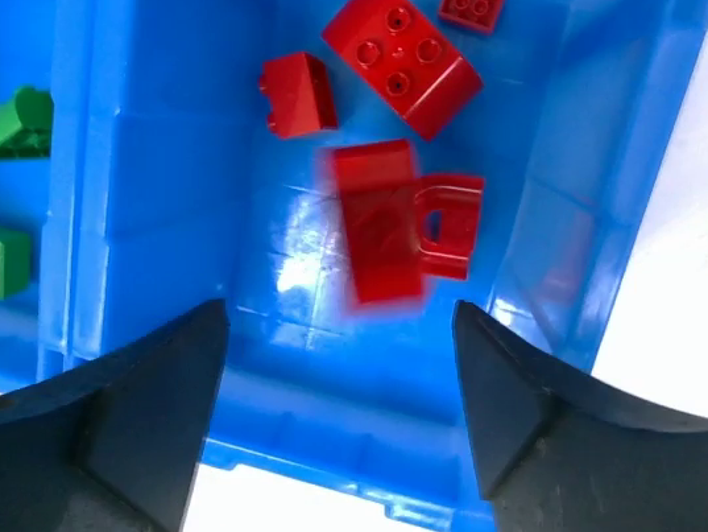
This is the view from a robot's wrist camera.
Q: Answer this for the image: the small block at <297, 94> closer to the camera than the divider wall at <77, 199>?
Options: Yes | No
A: No
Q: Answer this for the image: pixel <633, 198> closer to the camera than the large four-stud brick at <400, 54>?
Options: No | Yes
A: Yes
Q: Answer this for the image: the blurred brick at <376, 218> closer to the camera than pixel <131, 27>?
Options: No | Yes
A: No
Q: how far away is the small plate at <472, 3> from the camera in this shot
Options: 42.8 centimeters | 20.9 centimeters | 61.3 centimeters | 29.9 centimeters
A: 20.9 centimeters
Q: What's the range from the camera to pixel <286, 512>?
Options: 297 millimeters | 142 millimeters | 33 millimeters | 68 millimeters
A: 297 millimeters
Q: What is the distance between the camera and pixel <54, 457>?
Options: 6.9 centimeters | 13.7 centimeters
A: 6.9 centimeters
